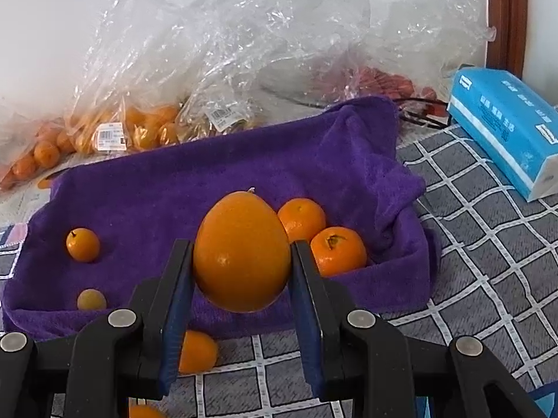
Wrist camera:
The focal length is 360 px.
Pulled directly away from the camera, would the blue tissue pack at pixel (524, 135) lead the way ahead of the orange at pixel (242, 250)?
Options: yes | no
yes
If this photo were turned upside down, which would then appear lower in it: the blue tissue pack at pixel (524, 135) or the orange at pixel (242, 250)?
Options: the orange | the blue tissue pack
the blue tissue pack
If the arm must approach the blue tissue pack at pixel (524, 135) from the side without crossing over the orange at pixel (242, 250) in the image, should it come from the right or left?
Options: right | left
right
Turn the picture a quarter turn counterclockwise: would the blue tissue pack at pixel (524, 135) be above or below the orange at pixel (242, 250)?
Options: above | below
above
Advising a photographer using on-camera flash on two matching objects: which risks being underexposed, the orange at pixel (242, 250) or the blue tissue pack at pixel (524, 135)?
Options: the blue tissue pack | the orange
the blue tissue pack
